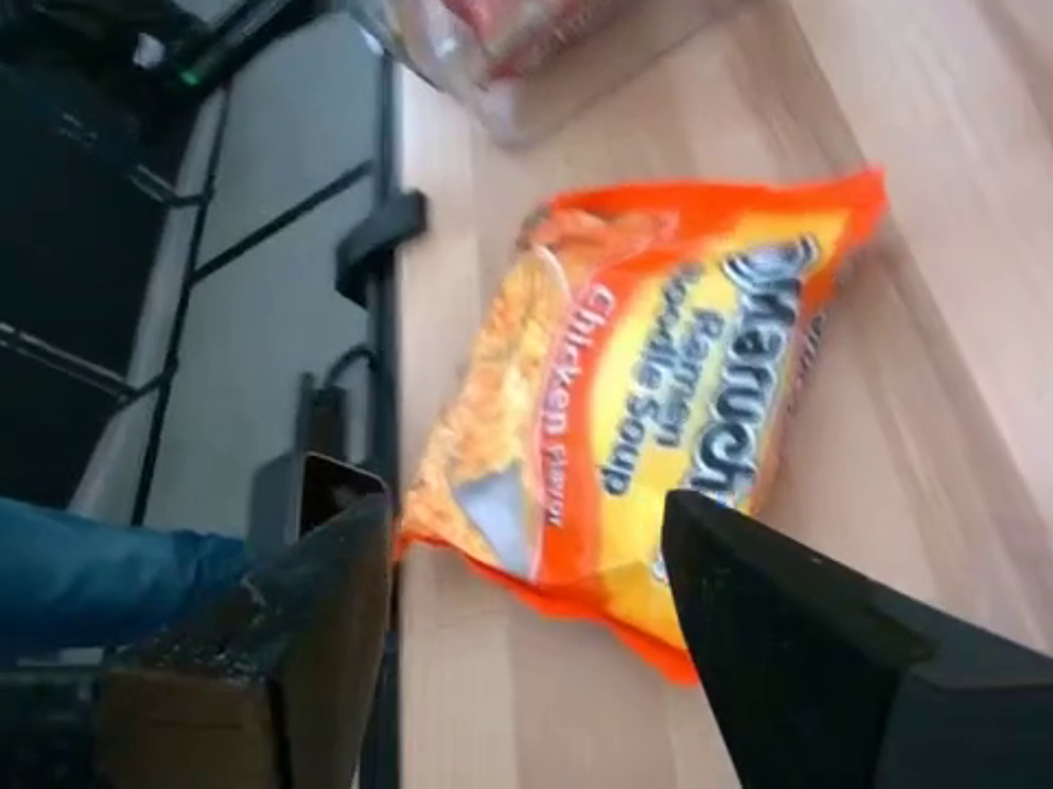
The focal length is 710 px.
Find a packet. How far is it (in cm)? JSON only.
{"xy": [646, 340], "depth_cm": 19.4}
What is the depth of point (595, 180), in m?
0.280
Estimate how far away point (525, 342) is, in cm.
22.1
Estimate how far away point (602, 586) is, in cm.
18.1
